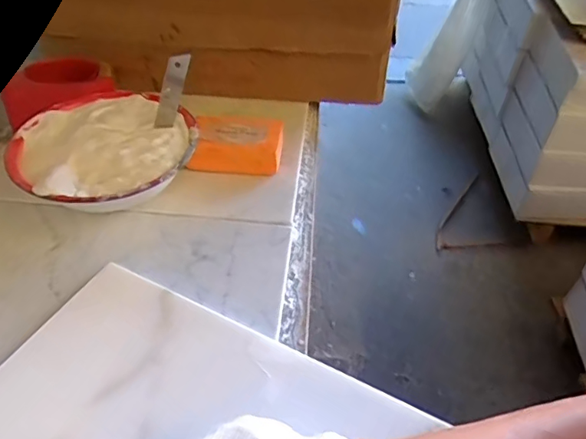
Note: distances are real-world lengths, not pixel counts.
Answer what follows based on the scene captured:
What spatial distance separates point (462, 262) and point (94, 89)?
1165 mm

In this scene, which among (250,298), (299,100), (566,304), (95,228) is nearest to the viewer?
(250,298)

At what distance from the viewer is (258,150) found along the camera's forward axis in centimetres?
52.7

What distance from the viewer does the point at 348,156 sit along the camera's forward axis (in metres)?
1.762

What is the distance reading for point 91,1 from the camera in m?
0.590

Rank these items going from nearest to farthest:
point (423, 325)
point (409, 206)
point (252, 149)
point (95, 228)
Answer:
point (95, 228), point (252, 149), point (423, 325), point (409, 206)

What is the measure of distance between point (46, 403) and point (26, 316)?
8.6cm

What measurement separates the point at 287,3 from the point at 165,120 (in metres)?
0.185

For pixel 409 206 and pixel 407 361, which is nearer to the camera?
pixel 407 361

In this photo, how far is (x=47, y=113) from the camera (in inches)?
20.35

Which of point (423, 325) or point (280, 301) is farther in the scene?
point (423, 325)

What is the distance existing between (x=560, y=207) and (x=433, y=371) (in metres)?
0.593

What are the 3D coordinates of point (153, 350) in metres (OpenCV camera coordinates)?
(-0.100, 0.094, 0.374)

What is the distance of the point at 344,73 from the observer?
604 millimetres

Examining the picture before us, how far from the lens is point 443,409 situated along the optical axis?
42.18 inches

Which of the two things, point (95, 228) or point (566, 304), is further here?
point (566, 304)

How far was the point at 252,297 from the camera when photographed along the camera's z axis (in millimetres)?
423

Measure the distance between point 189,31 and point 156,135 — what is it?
0.543 ft

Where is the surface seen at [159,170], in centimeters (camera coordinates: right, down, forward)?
(-11.9, -4.4, 46.7)

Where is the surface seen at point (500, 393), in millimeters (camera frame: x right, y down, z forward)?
(422, 354, 1062)

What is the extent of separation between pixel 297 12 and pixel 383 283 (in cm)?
99.0

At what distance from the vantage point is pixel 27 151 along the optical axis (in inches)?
18.84

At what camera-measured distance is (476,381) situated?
1111 millimetres
